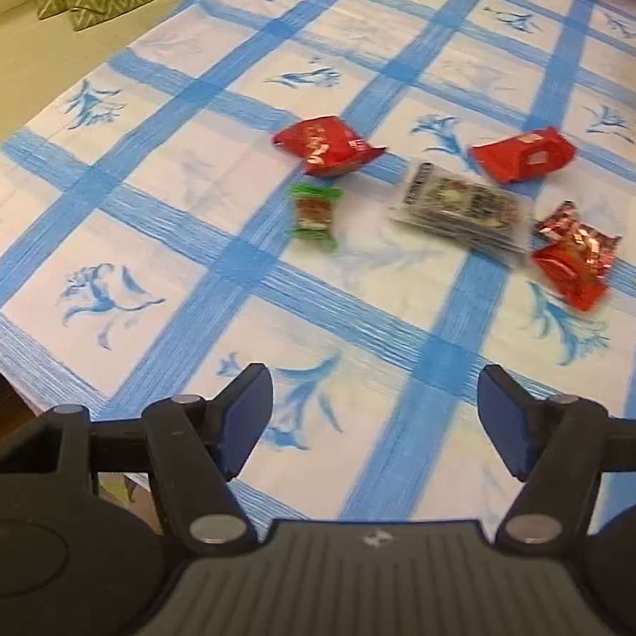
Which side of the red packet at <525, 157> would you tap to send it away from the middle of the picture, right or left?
left

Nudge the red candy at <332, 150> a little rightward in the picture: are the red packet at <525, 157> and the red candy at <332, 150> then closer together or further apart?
closer together

